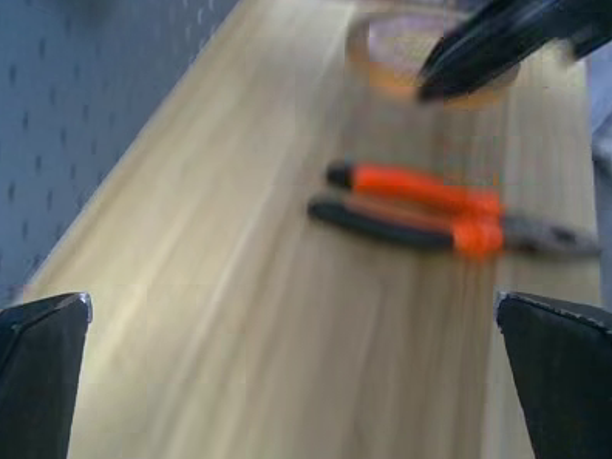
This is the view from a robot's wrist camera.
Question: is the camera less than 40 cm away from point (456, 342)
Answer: yes

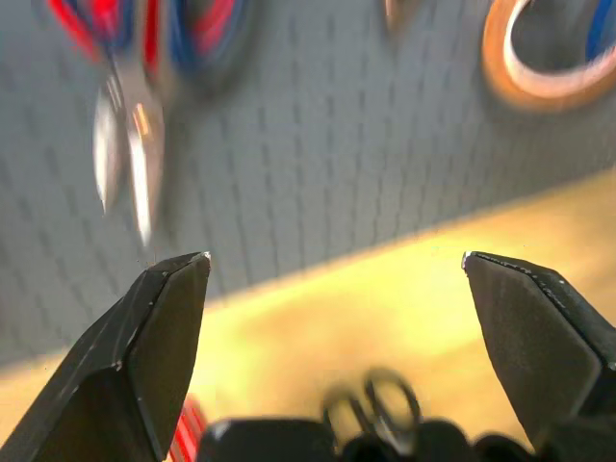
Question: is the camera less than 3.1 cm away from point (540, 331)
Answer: no

